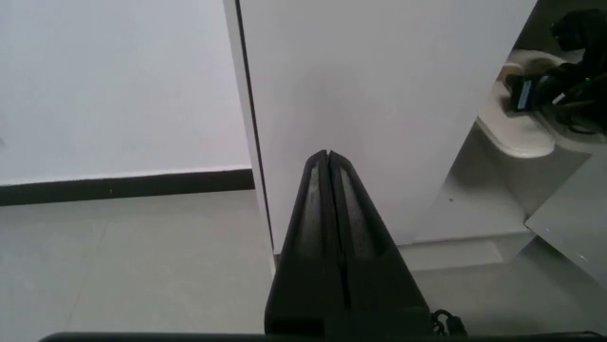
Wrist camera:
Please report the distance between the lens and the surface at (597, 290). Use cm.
63.6 centimetres
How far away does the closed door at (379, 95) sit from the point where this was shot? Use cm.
30.0 centimetres
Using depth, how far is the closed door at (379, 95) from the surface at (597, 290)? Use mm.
718 millimetres
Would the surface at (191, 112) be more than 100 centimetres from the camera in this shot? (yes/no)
No
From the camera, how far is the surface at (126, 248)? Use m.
0.677 metres
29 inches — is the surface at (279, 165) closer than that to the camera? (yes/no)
Yes
